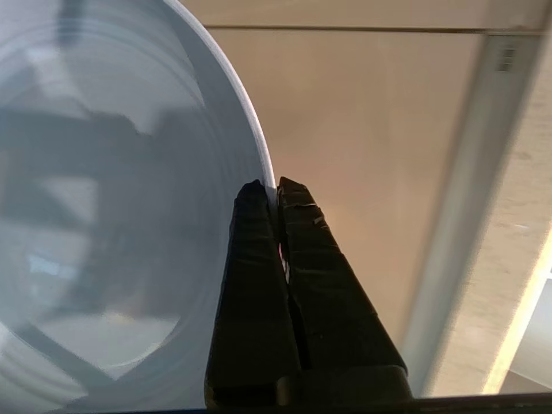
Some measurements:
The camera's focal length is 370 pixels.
If I'm looking through this camera, how far away is the light-blue plate at (50,202)? (Unit: millimetres) No need to be exact. Reply in plain English. The light-blue plate at (50,202) appears at a camera distance of 165mm.
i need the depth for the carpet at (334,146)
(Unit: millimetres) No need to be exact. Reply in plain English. I can't find the carpet in this picture.
